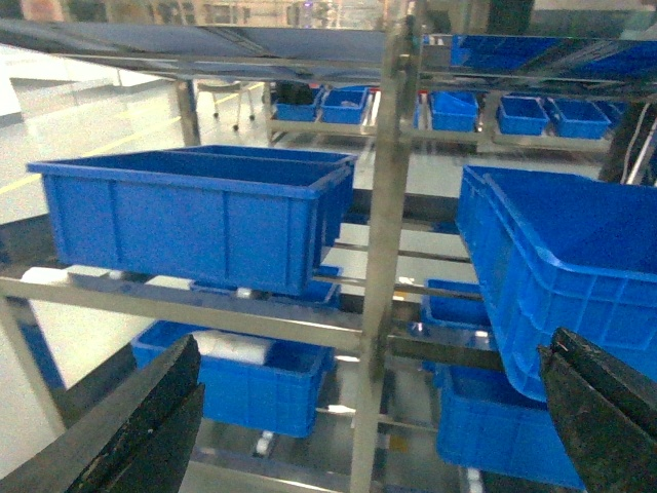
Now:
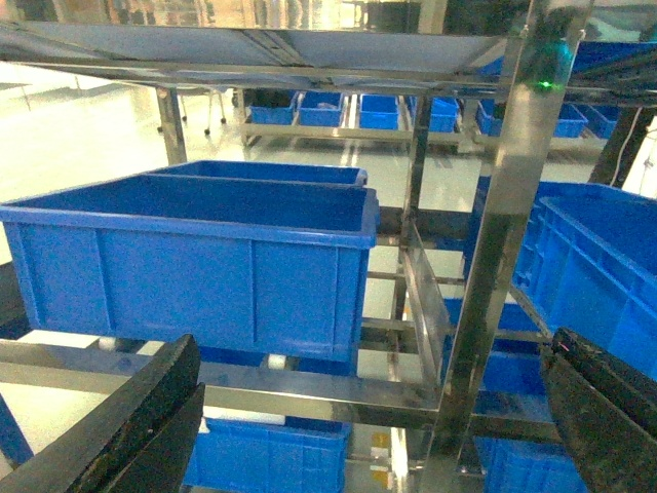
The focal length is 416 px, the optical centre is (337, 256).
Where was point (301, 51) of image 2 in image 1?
[261, 44]
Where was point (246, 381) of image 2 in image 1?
[217, 304]
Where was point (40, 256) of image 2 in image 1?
[67, 202]
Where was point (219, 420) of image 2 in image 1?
[207, 356]
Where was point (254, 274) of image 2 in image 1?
[225, 219]
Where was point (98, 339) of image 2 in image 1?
[109, 271]
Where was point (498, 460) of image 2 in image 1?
[445, 406]
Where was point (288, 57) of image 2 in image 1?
[255, 49]
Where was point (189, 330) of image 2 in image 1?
[177, 265]
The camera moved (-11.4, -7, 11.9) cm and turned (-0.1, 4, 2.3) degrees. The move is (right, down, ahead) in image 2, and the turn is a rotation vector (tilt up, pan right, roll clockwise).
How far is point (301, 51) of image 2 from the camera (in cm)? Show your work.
Same point in image 1: (261, 44)
Lens distortion: small
With the camera's turn undone = (261, 44) rotated by (0.1, -4, -2.3) degrees = (222, 44)
Parallax in x = 222 - 301 = -79 px
Pixels from centre = 222 - 337 = -115 px
Depth = (focal length * move right - pixels from centre * move ahead) / parallax = (416 * (-11.4) - (-115) * 11.9) / (-79) = (-4742.4 - (-1368.5)) / (-79) = -3373.9 / (-79) = 42.7 cm
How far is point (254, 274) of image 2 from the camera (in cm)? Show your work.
Same point in image 1: (225, 219)
Lens distortion: small
With the camera's turn undone = (225, 219) rotated by (0.1, -4, -2.3) degrees = (192, 223)
Parallax in x = 192 - 254 = -62 px
Pixels from centre = 192 - 337 = -145 px
Depth = (focal length * move right - pixels from centre * move ahead) / parallax = (416 * (-11.4) - (-145) * 11.9) / (-62) = (-4742.4 - (-1725.5)) / (-62) = -3016.9 / (-62) = 48.7 cm
